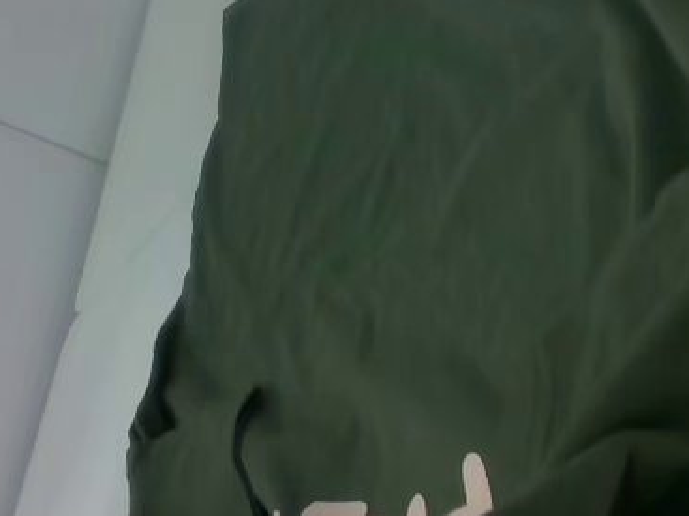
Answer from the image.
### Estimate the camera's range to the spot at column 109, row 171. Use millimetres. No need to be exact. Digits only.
1138

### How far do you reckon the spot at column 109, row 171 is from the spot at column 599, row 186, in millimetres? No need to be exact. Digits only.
836

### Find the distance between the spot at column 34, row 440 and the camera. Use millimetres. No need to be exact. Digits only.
1039

